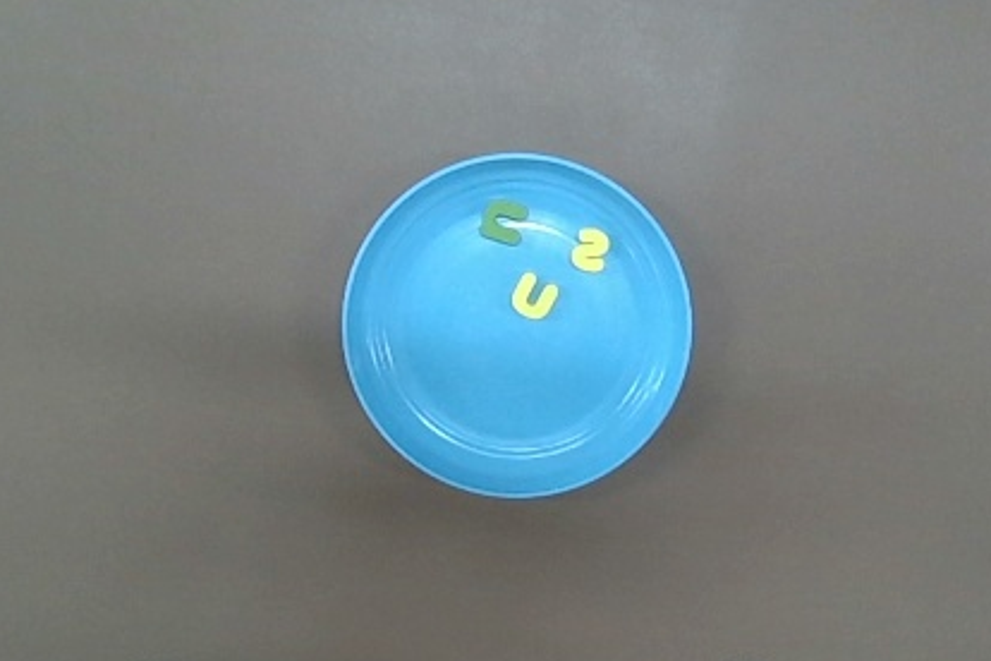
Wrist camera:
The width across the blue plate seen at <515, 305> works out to 19.7 centimeters.
